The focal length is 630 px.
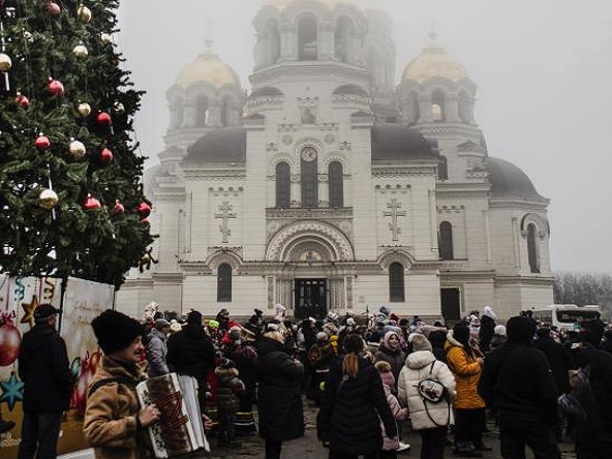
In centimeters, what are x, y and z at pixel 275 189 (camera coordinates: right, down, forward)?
(-158, -205, 3224)

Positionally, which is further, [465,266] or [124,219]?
[465,266]

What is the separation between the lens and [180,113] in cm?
4272

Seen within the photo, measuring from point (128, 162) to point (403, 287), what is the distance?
75.9 ft

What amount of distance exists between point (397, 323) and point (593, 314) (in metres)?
19.5

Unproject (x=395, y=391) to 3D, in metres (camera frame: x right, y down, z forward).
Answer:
(1.31, 2.37, 9.22)

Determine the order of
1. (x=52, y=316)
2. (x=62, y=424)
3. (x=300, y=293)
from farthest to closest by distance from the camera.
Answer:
1. (x=300, y=293)
2. (x=62, y=424)
3. (x=52, y=316)

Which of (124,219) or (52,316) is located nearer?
(52,316)

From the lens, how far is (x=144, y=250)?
9456 mm

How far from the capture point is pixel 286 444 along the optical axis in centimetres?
1018

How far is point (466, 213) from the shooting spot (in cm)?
3640

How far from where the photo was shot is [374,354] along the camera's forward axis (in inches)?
384

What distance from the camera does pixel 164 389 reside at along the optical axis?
3.42m

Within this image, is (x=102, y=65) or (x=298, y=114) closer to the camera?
(x=102, y=65)

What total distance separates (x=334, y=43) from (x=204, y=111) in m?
11.0

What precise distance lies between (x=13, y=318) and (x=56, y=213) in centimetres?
136

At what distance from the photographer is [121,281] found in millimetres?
9721

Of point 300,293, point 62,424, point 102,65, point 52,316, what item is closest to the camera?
point 52,316

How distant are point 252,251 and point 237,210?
2301mm

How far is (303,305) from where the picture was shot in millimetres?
31770

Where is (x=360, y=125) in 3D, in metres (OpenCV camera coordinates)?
(2.82, -5.41, 32.70)

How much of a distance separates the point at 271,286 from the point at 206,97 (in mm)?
16741

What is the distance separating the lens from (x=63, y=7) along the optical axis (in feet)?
29.3
